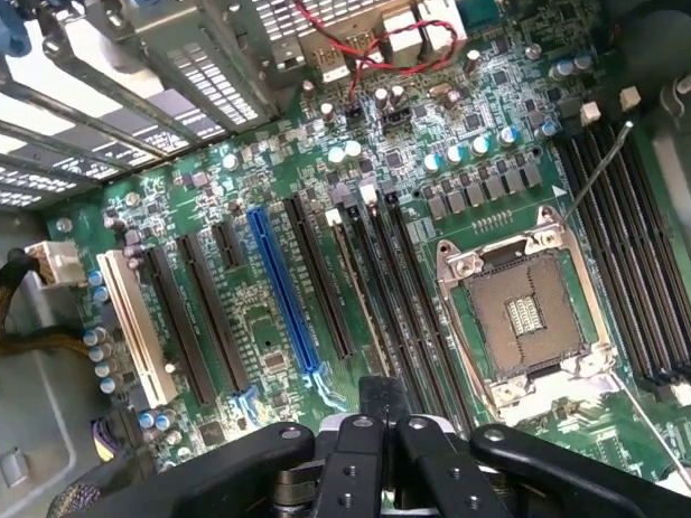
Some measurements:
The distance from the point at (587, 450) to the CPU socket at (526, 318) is 3.1 inches.
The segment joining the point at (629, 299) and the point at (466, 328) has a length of 3.4 inches.
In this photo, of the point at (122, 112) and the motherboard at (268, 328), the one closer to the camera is the point at (122, 112).
